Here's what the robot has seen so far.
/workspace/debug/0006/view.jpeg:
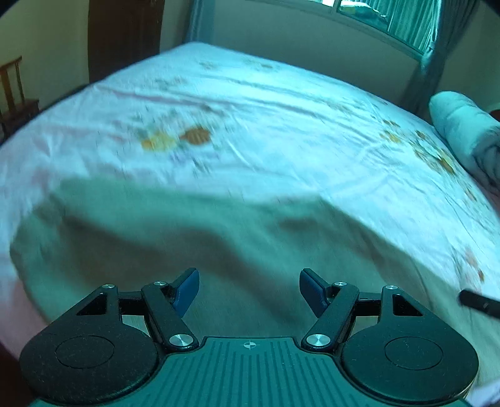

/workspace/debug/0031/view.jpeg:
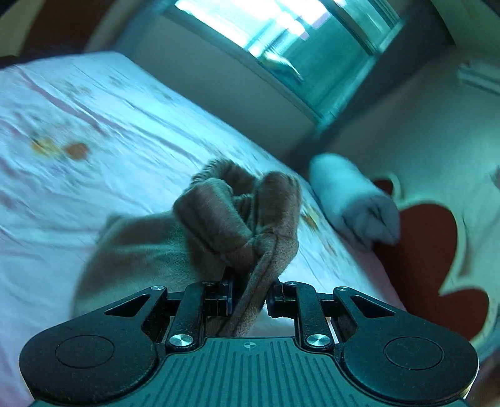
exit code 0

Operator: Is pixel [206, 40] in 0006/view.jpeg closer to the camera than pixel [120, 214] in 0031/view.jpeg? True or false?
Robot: false
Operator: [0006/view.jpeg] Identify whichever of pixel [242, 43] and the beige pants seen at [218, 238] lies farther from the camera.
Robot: pixel [242, 43]
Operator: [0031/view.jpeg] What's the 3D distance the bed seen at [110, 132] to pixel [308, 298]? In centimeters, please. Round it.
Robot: 53 centimetres
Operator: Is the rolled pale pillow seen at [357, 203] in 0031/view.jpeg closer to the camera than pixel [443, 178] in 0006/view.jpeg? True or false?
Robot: false
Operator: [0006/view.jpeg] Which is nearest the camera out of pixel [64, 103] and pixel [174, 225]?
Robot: pixel [174, 225]
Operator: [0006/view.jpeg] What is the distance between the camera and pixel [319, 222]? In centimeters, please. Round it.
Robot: 27 centimetres
